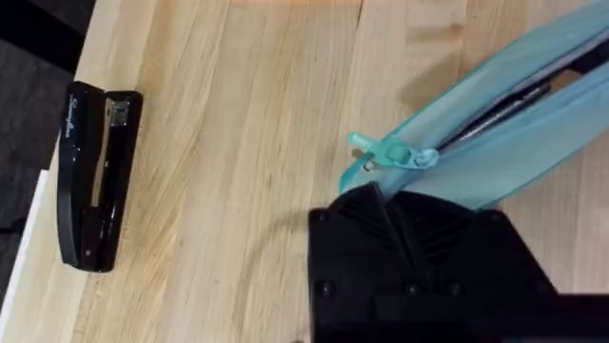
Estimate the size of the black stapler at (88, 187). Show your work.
Real size ~ 16.5 cm
Opposite edges: (75, 267), (105, 92)
Size in pixels = sqrt((105 - 75)**2 + (267 - 92)**2) = 178 px
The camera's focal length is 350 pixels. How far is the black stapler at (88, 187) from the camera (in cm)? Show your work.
Distance from the camera = focal length * real size / size in pixels = 350 * 16.5 / 178 = 32.4 cm
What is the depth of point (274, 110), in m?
0.327
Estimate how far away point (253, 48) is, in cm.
34.6
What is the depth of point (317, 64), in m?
0.325
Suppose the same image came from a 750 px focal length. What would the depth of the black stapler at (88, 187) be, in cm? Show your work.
Distance from the camera = focal length * real size / size in pixels = 750 * 16.5 / 178 = 69.5 cm
